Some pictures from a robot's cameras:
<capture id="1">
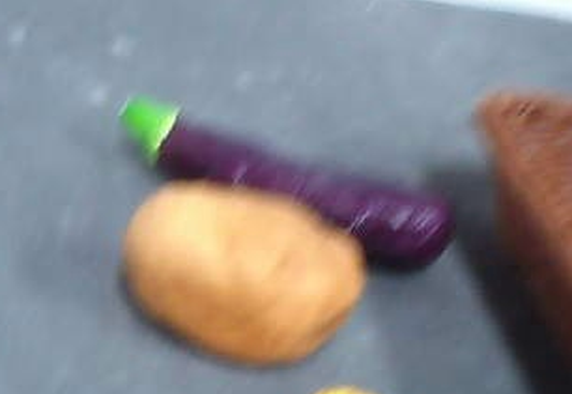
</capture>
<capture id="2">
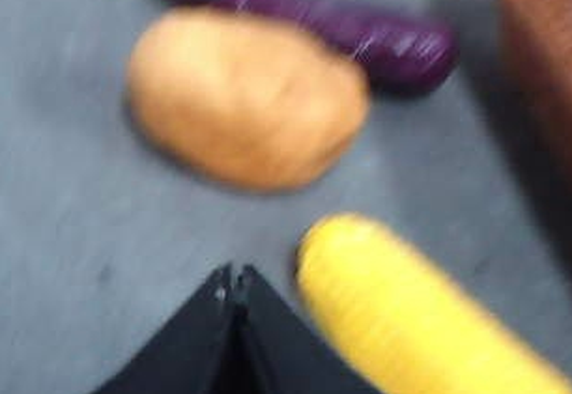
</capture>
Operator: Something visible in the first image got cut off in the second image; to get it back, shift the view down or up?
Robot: Up
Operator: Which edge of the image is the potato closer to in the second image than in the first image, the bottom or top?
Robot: Top
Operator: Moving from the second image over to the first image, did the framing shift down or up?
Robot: Up
